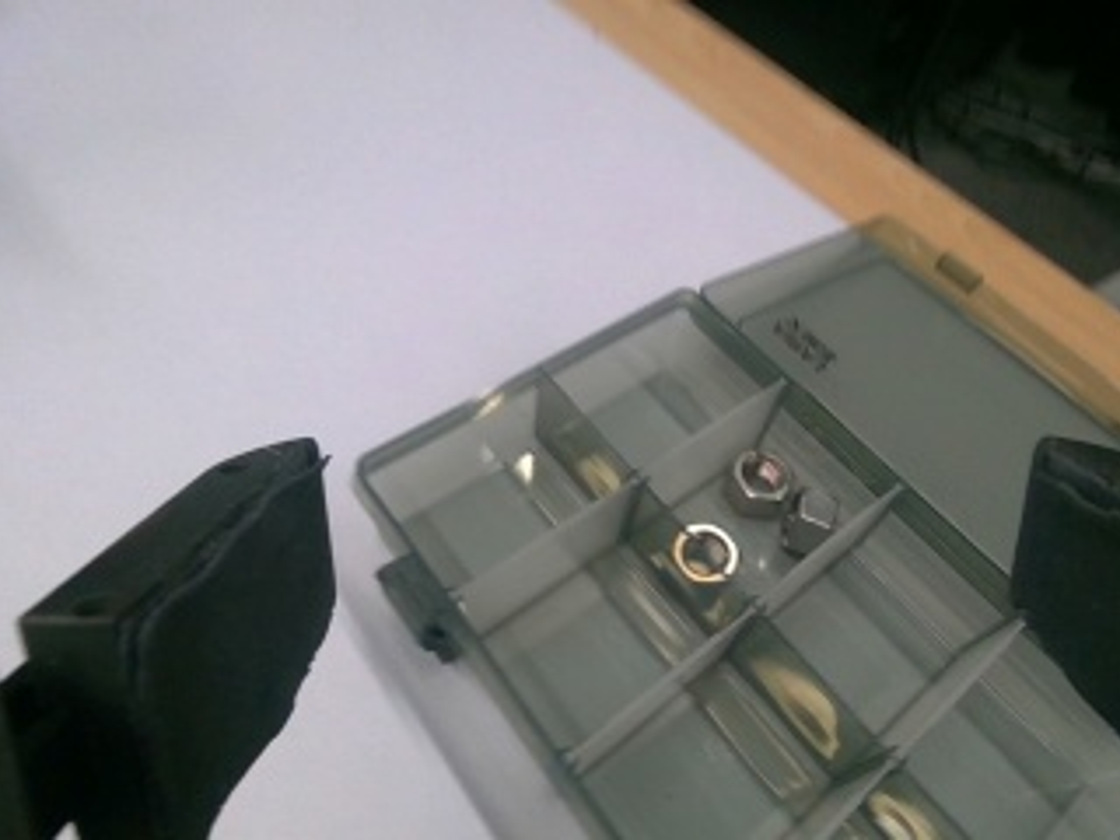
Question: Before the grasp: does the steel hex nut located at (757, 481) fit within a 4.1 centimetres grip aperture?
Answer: yep

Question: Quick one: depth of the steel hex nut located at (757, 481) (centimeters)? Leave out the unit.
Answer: 26.9

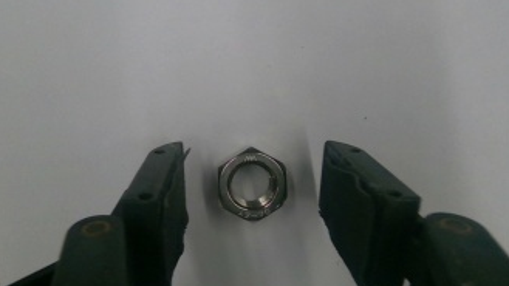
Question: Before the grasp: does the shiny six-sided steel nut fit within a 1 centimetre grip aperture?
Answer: nope

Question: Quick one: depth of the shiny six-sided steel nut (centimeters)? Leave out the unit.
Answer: 10.7

